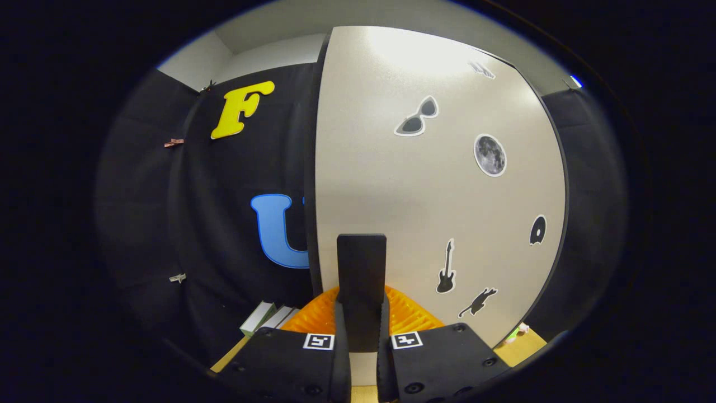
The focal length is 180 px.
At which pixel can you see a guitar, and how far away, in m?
(446, 268), 0.143 m

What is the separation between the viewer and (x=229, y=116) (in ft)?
1.979

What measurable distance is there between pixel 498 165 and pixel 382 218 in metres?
0.129

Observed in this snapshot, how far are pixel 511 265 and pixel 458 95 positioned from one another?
0.218 meters

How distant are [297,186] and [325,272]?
0.621 meters

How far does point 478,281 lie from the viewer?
0.148m

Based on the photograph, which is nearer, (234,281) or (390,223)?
(390,223)

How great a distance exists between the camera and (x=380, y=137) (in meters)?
0.133

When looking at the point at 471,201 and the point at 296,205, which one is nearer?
the point at 471,201

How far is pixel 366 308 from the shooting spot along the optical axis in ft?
0.334

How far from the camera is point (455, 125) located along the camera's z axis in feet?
0.436

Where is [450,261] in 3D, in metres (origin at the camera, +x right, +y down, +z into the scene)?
(0.077, 0.053, 0.143)

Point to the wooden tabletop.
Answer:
(229, 355)

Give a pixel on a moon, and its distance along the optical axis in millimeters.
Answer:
[490,155], 137 millimeters

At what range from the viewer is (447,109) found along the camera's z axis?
5.17 inches

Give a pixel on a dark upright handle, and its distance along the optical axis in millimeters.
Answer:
(361,274), 104 millimeters

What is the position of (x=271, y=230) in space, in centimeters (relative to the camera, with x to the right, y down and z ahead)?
(-34.8, 9.6, 63.5)

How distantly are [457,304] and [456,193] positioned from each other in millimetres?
131

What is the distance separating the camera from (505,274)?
5.93 inches

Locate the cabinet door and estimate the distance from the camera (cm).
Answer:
(425, 184), 13.7 cm

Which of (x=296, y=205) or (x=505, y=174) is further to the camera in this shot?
(x=296, y=205)

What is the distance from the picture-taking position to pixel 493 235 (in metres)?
0.144
